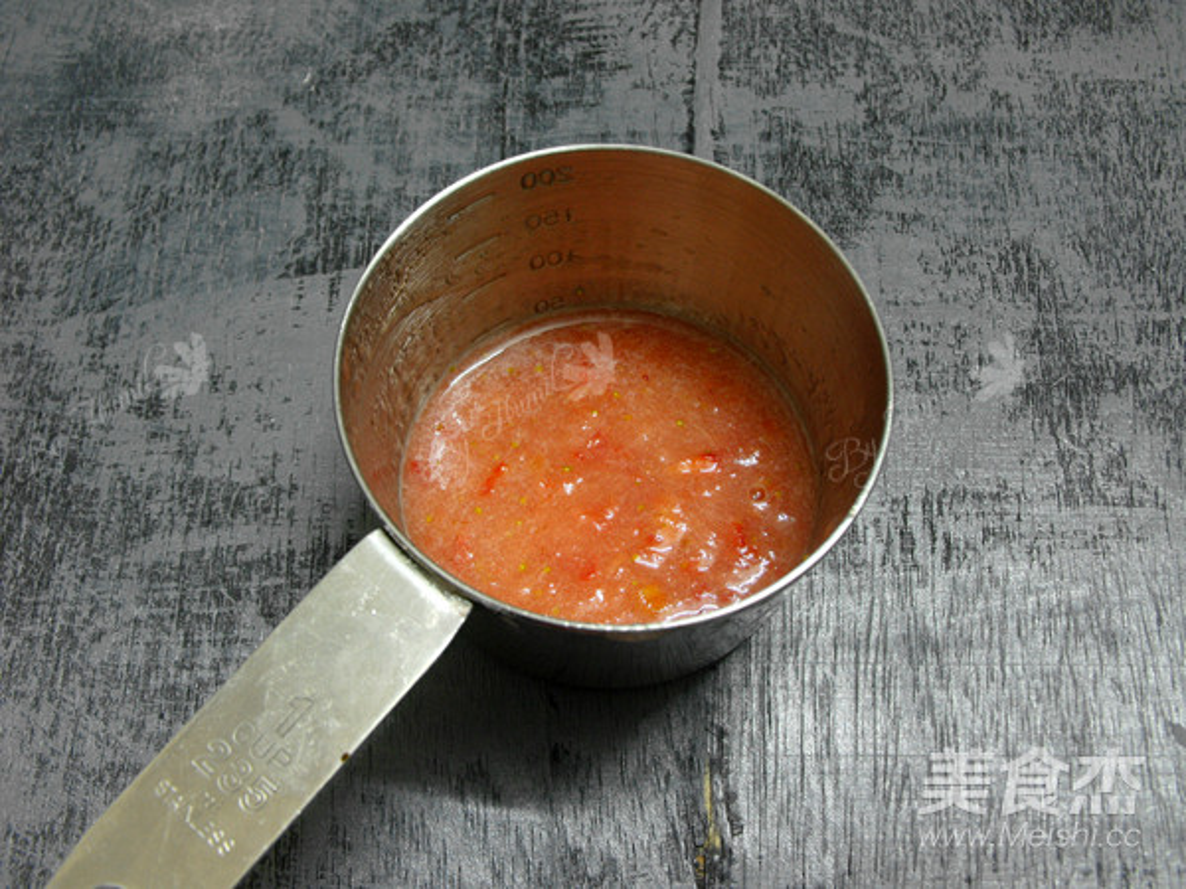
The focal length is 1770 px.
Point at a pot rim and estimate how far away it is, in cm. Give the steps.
Location: (584, 625)
Edges: (346, 309), (856, 514)
Apparent span = √((856 − 346)² + (514 − 309)²) = 550 px
Real span ≈ 7.6 cm
Distance from the camera = focal length × real span ÷ apparent span = 1770 × 7.6 ÷ 550 = 24.5 cm
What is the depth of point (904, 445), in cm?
30.3
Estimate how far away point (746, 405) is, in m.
0.30
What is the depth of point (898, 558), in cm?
29.3
